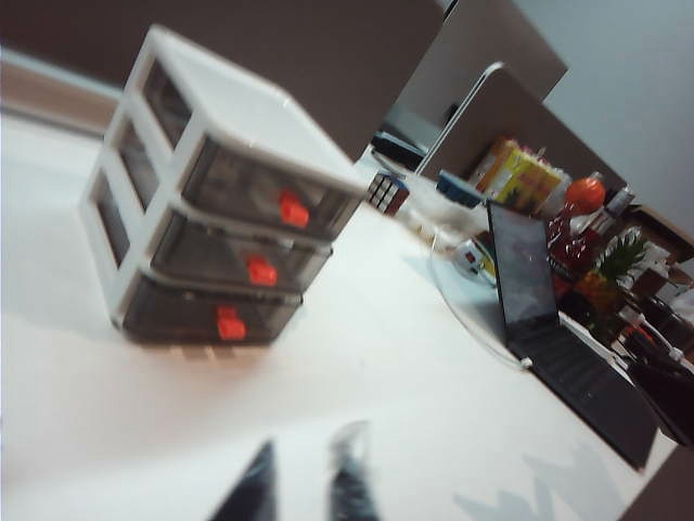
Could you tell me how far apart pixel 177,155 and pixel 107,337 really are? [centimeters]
I get 13.0 cm.
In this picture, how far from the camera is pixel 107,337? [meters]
It's about 0.326 m away.
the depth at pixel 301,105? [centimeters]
Pixel 301,105 sits about 78.7 cm away.
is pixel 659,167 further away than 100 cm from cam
Yep.
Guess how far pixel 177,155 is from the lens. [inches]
Looks like 11.7 in.
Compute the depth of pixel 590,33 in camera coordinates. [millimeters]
About 2059 mm.
